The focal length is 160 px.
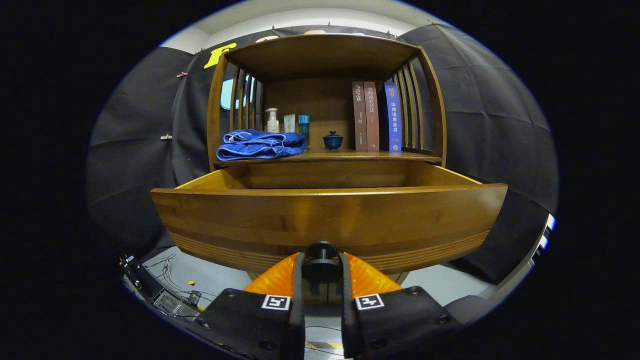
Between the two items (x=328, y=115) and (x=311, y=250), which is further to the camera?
(x=328, y=115)

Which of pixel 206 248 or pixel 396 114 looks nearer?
pixel 206 248

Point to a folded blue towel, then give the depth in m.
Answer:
[260,145], 0.310 m

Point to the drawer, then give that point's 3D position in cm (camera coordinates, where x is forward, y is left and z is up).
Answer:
(327, 220), at (13.8, -0.3, -3.3)

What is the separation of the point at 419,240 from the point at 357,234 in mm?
72

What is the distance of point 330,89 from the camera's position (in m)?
0.552

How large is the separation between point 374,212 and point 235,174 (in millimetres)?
374

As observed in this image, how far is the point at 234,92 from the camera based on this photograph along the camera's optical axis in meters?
0.341

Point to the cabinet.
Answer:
[325, 55]

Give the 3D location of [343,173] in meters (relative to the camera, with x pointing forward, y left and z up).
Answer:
(0.435, -0.053, 0.041)

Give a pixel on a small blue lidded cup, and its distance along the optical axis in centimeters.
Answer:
[332, 141], 51.4 centimeters

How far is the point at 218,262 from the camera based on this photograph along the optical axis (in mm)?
156

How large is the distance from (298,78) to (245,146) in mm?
477

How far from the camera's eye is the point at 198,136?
0.858 meters

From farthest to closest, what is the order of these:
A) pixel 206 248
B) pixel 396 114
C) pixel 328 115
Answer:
pixel 328 115
pixel 396 114
pixel 206 248

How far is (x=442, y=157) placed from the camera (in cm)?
29.4

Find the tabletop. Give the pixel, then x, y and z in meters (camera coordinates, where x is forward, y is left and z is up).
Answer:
(350, 156), at (0.306, -0.050, 0.067)

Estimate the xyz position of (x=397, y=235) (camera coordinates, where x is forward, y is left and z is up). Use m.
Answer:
(0.141, -0.071, -0.055)

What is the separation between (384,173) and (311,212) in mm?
353

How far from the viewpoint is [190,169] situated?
0.931 meters

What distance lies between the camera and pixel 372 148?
0.475 m

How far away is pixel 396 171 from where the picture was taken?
1.418 feet
